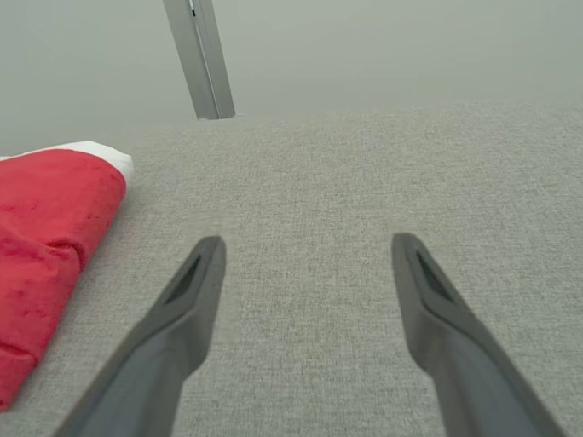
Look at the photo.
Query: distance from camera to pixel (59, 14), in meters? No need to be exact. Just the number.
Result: 0.67
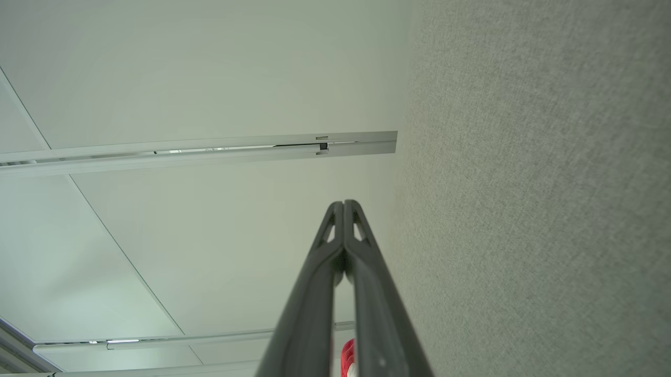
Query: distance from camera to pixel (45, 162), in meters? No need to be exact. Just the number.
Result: 0.71
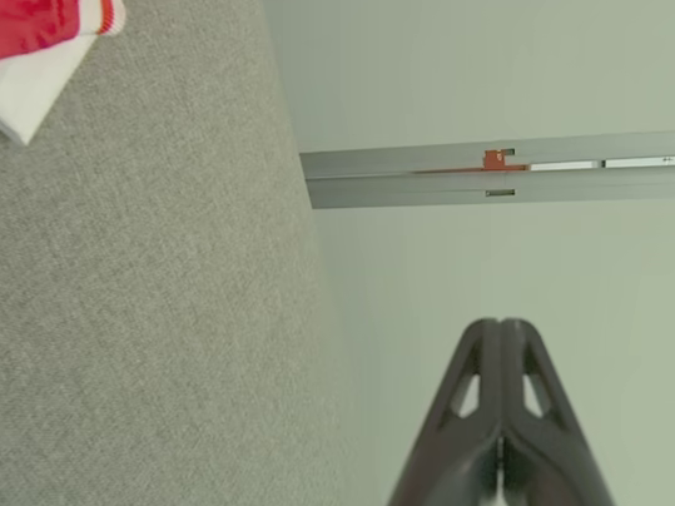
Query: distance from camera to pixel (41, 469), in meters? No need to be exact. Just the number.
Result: 0.20
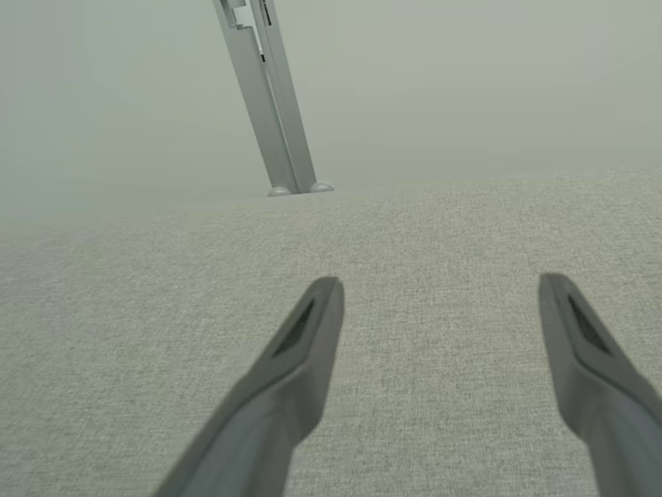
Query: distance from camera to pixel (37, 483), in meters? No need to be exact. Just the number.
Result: 0.24
